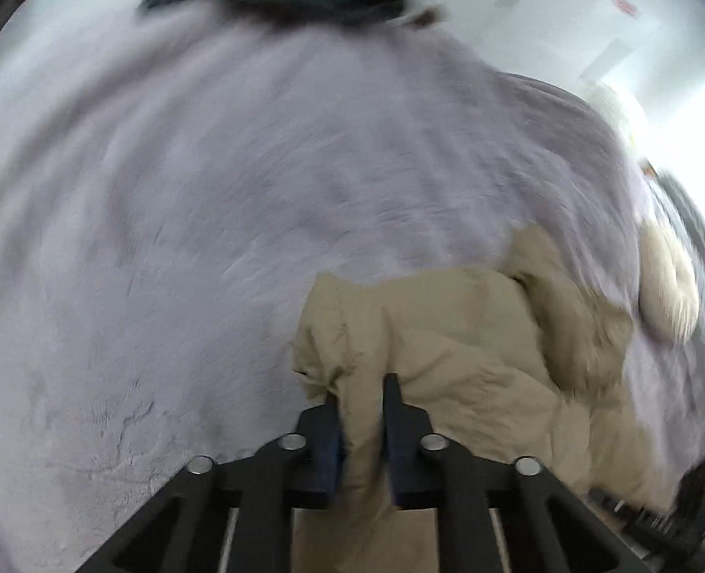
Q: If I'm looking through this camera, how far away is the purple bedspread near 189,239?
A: 14.7 cm
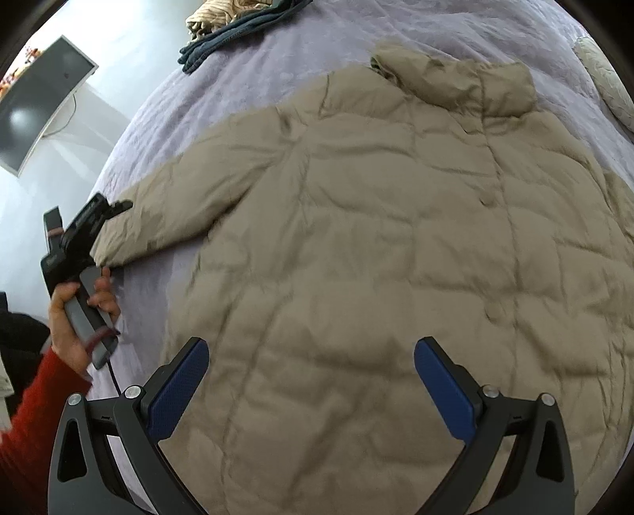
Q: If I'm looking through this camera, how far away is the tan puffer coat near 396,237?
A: 17.8 cm
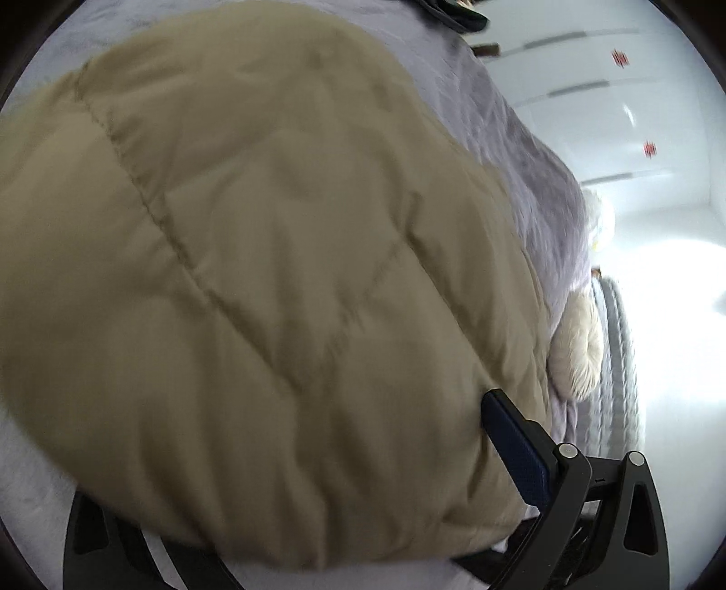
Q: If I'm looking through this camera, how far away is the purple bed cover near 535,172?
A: 53.9 cm
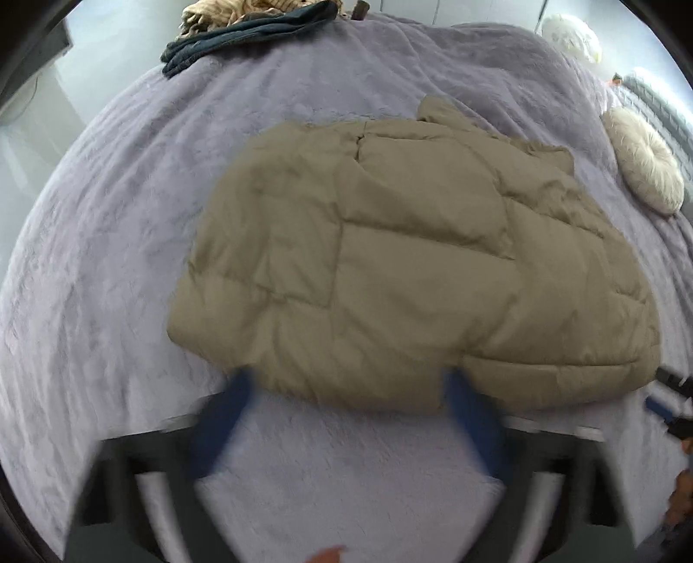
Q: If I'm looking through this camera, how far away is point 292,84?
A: 32.2 cm
